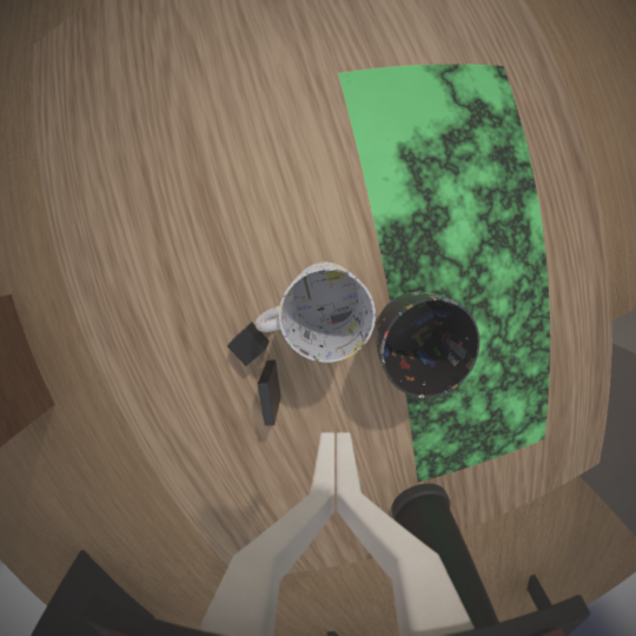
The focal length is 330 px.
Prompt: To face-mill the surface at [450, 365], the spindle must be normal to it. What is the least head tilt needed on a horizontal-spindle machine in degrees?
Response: 4°

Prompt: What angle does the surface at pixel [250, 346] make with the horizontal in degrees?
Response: 0°

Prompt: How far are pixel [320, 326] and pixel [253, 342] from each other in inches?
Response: 3 inches

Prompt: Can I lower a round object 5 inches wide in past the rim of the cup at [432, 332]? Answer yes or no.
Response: No

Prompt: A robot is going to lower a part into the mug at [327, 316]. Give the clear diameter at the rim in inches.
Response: 3 inches

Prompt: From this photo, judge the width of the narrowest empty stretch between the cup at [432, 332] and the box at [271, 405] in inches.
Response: 4 inches

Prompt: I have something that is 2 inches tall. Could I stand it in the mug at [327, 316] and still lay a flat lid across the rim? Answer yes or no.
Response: Yes

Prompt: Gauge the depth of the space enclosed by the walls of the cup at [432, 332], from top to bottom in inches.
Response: 3 inches

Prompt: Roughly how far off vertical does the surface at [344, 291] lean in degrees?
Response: 90°

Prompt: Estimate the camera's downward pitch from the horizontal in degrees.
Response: 76°

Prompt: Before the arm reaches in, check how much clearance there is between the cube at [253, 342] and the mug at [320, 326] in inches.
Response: 1 inch

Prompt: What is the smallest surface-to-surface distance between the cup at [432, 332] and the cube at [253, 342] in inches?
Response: 5 inches

